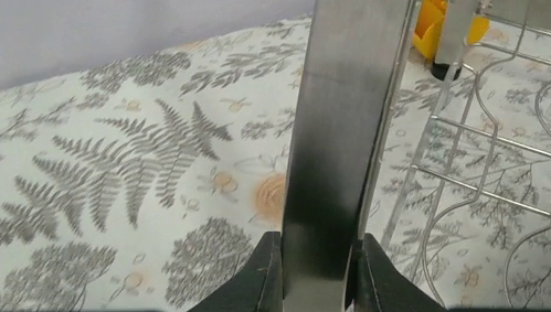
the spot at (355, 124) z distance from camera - 10 centimetres.
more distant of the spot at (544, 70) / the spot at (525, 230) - The spot at (544, 70).
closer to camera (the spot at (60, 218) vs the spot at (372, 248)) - The spot at (372, 248).
